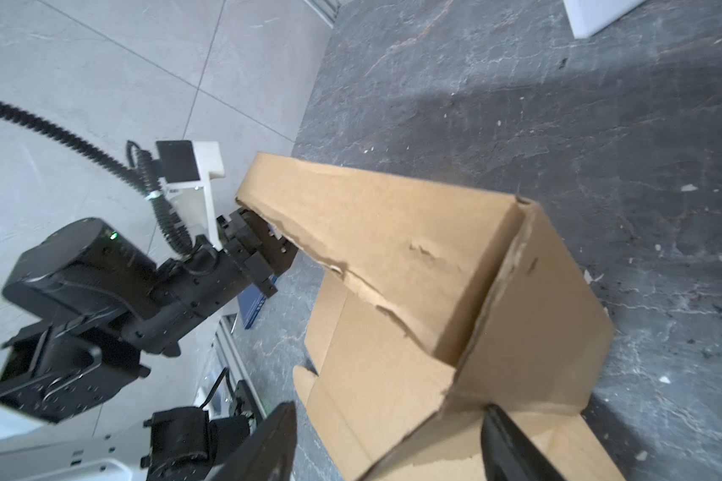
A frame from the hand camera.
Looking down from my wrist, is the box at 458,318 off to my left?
no
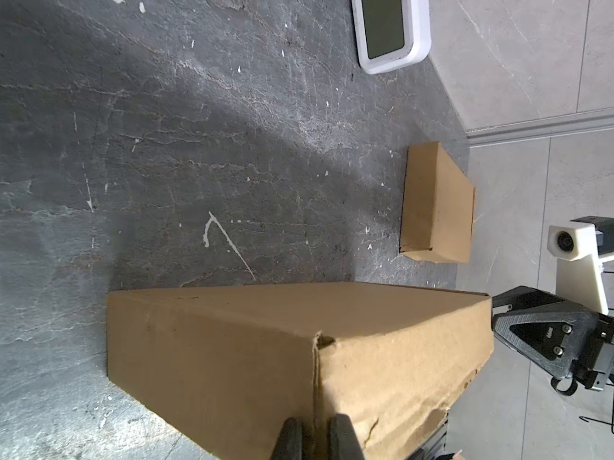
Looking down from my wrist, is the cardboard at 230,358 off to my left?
yes
